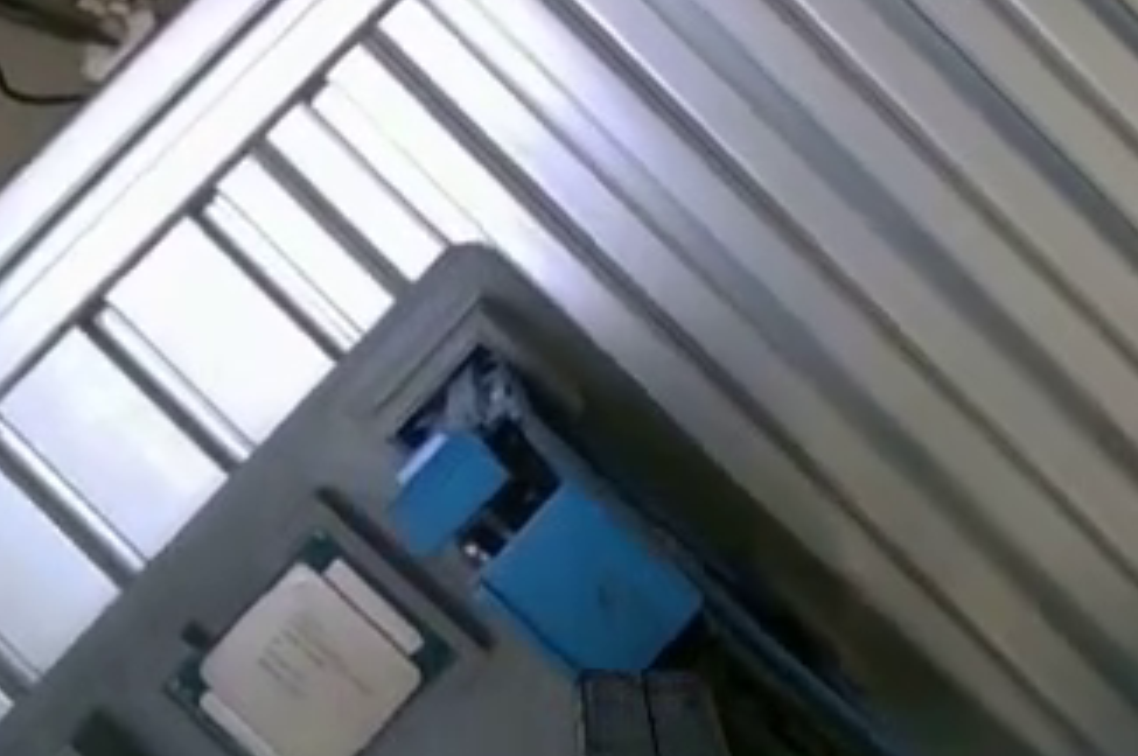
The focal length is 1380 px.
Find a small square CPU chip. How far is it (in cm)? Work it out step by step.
Location: (313, 659)
Opposite edges: (239, 750), (382, 596)
Size in the image = √((382 - 239)² + (750 - 596)²) = 210 px
Real size ≈ 5.0 cm
Depth = focal length · real size / size in the image = 1380 · 5.0 / 210 = 32.9 cm
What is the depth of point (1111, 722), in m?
0.348
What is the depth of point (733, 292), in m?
0.348
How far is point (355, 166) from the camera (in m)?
0.348
